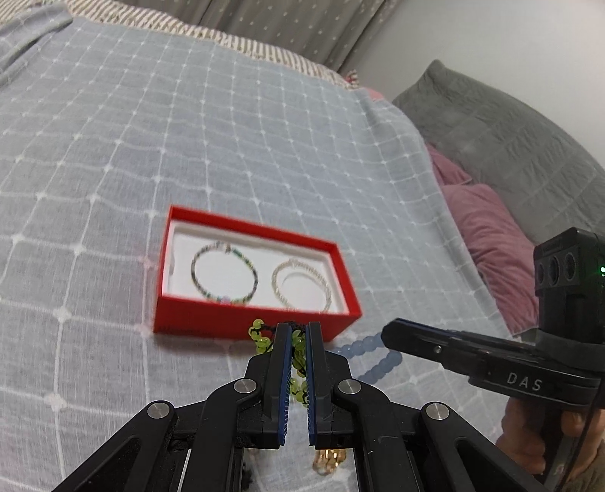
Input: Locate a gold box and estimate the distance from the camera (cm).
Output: This image doesn't seem to have a gold box in it.
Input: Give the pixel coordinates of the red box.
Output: (212, 322)
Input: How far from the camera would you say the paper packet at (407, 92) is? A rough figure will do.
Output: I can't find the paper packet in this picture.
